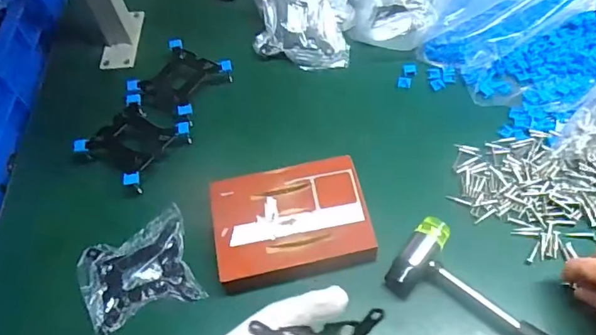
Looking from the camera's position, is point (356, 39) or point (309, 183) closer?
point (309, 183)

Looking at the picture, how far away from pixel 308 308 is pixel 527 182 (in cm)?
27.0

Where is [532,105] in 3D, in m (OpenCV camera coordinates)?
(0.254, -0.067, 0.507)

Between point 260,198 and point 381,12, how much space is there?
0.941ft

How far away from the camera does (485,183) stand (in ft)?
1.520

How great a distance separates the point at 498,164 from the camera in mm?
473

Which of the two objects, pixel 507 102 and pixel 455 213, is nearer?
pixel 455 213

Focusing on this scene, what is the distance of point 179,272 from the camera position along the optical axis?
44.7cm

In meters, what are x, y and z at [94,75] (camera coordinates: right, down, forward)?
(-0.238, -0.108, 0.589)

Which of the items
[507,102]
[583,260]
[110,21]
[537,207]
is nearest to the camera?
[583,260]

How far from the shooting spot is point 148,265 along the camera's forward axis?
17.76 inches

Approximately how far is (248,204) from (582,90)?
0.377 metres

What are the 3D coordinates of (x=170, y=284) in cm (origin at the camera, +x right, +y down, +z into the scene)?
(-11.3, 10.5, 44.2)

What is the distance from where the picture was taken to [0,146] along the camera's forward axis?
1.736ft

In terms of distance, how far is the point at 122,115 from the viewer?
1.719 feet

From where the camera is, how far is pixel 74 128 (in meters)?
0.527

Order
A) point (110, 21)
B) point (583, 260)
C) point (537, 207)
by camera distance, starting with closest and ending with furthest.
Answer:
1. point (583, 260)
2. point (537, 207)
3. point (110, 21)

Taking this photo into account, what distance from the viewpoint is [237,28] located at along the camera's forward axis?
1.949 feet

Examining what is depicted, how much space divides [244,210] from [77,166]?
19.1 centimetres

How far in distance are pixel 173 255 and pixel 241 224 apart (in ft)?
0.248

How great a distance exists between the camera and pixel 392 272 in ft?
1.341

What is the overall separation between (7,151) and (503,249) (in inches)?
20.32

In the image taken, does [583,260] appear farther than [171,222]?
No
